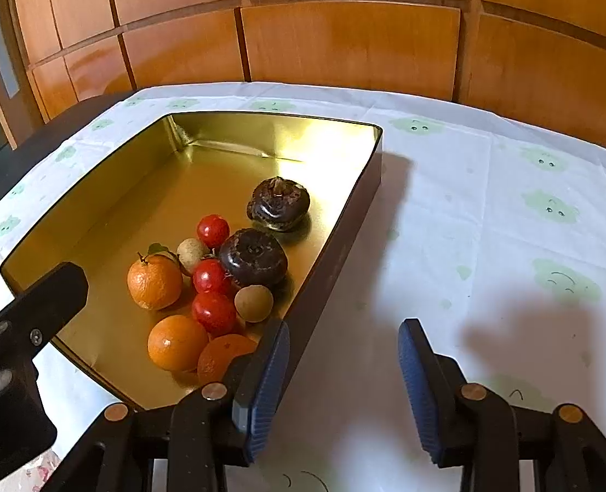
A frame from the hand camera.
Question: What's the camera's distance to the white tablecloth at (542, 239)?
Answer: 24.4 cm.

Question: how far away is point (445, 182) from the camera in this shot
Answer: 30.5 cm.

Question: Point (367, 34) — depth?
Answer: 43.9 cm.

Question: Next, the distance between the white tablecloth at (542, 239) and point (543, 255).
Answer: 2.0 cm.

